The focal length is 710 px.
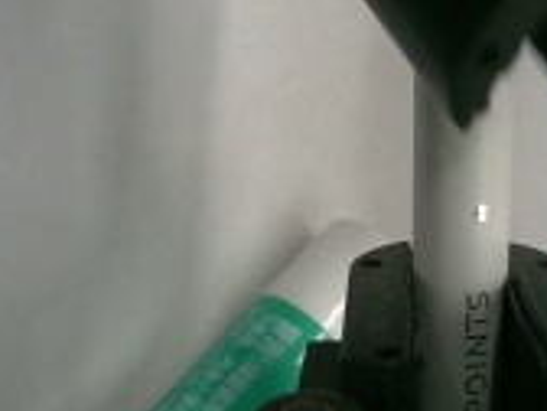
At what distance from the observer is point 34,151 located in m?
0.143

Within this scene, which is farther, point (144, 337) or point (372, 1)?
point (144, 337)

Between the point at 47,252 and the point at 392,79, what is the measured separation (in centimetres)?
9.6

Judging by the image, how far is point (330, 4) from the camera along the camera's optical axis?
18.0cm

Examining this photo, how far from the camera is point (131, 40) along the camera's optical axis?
0.155 m

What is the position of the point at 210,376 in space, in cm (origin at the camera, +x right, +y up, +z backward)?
(-1.1, -3.2, -13.4)

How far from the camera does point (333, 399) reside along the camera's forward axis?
0.069 m

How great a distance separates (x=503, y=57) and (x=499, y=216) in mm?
23

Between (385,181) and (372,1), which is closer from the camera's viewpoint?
(372,1)

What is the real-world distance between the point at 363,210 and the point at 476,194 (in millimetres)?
102

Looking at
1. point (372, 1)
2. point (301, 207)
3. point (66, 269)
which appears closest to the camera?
point (372, 1)

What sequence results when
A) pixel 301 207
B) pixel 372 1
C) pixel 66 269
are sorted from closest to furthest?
1. pixel 372 1
2. pixel 66 269
3. pixel 301 207

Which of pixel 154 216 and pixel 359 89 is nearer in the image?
pixel 154 216

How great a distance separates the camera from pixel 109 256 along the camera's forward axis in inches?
5.79

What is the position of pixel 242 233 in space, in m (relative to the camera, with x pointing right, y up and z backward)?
(-0.006, -0.006, -0.161)

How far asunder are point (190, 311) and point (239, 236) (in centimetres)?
2.0

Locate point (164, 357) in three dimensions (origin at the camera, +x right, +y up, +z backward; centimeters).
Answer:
(-2.2, -3.1, -14.9)

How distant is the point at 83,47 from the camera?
150mm

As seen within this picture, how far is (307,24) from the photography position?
0.579 feet

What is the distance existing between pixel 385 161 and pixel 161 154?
0.059m

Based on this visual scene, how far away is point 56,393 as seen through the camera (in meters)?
0.139

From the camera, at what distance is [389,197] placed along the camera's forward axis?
181 millimetres
